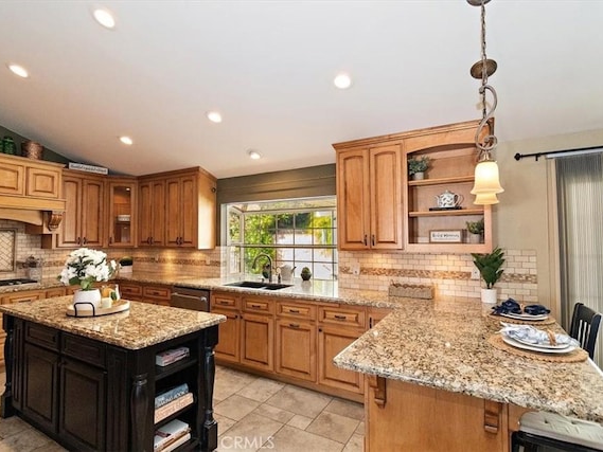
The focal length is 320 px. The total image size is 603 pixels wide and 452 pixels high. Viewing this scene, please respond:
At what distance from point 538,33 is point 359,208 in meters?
1.79

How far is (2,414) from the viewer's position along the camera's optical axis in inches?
102

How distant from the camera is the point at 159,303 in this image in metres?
4.10

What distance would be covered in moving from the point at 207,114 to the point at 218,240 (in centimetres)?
195

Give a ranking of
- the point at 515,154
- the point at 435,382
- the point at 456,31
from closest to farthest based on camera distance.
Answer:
the point at 435,382 < the point at 456,31 < the point at 515,154

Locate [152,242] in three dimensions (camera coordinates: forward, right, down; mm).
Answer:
(4731, -2240, 255)

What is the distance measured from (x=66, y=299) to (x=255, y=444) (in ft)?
6.84

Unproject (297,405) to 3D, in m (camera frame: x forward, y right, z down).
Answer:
(2.82, -0.04, 1.61)

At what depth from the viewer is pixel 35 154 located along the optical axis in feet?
13.0

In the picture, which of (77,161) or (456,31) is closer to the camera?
(456,31)

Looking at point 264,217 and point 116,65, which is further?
point 264,217

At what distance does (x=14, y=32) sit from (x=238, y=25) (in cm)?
193

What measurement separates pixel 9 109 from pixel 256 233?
326 centimetres

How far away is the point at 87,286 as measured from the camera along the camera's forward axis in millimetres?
2308

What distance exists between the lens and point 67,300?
2795 millimetres

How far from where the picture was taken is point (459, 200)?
2952 millimetres

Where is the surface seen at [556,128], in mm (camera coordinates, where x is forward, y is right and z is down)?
(2568, 2085, -796)

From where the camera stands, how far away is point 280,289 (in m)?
3.52

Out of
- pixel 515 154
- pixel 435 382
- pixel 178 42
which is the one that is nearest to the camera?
pixel 435 382

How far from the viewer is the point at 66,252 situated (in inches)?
182

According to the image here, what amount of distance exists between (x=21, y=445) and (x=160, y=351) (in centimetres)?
140

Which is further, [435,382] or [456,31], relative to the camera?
[456,31]

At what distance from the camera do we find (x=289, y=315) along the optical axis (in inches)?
124
